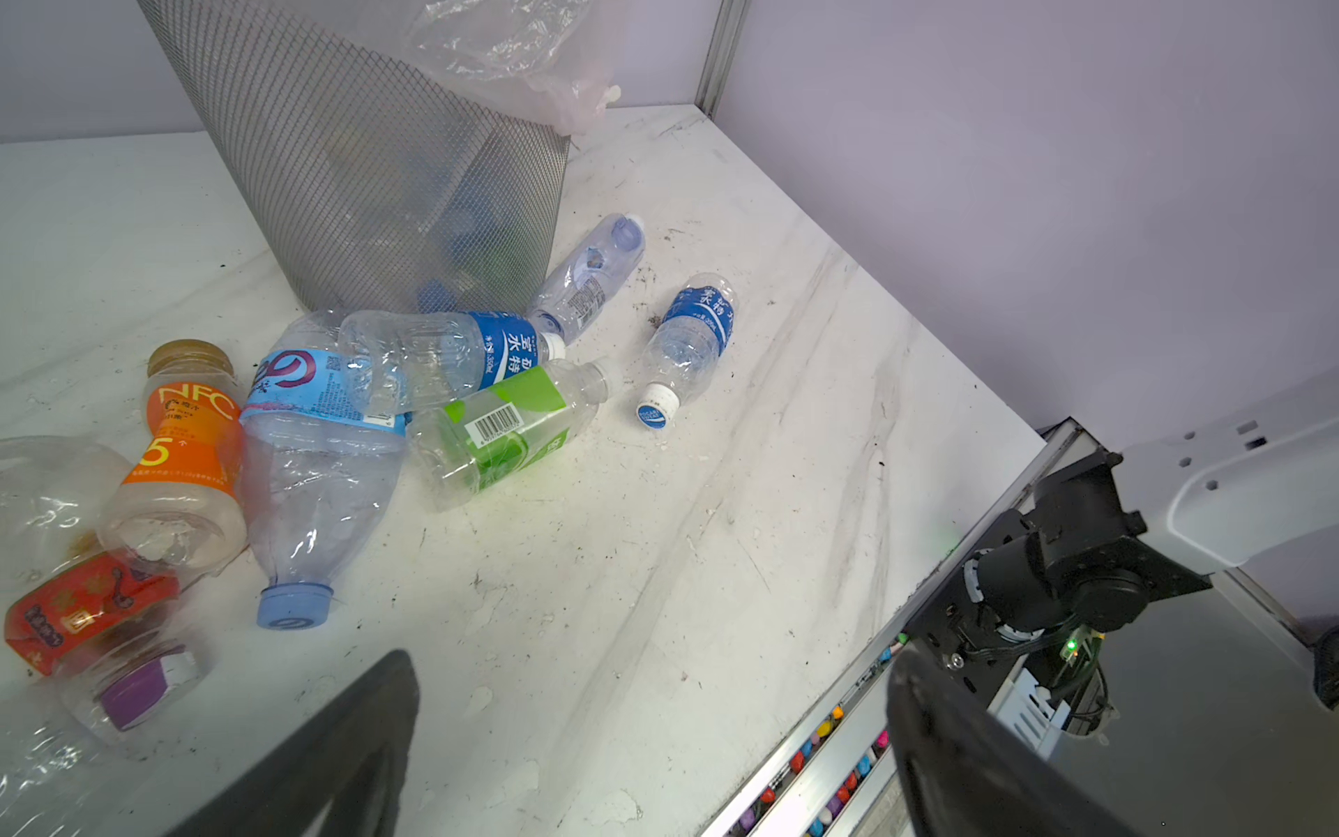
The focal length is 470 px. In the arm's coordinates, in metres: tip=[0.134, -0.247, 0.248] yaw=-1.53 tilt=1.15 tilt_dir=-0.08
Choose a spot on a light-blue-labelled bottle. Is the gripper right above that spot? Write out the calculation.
Light-blue-labelled bottle: at (681, 356)
Where the gripper would land: (546, 767)
Gap right in the picture ≈ 0.070 m
Gap up in the picture ≈ 0.263 m
Picture right, in the arm's axes = (cos(yaw), sin(yaw)) = (cos(-1.53), sin(-1.53)) = (0.041, -0.999)
Picture up, in the arm's axes = (-sin(yaw), cos(yaw)) = (0.999, 0.041)
Move = gap right × picture right + gap up × picture up = 0.070 × (0.041, -0.999) + 0.263 × (0.999, 0.041) = (0.266, -0.059) m
Goal = tip + move = (0.134, -0.247) + (0.266, -0.059) = (0.400, -0.306) m
Distance to move = √(0.266² + (-0.059)²) = 0.272 m
Lined up (within 0.02 m)? 0.272 ≥ 0.02, so no
